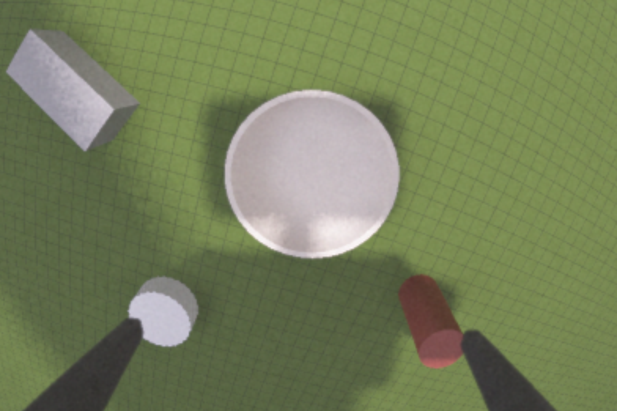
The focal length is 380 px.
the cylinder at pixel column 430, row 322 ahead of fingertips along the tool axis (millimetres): 83
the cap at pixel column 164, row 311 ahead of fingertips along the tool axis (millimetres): 112
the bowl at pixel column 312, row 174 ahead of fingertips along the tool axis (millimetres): 126
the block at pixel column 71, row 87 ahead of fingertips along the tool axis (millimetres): 98
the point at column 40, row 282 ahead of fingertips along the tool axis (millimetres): 131
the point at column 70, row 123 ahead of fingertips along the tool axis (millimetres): 98
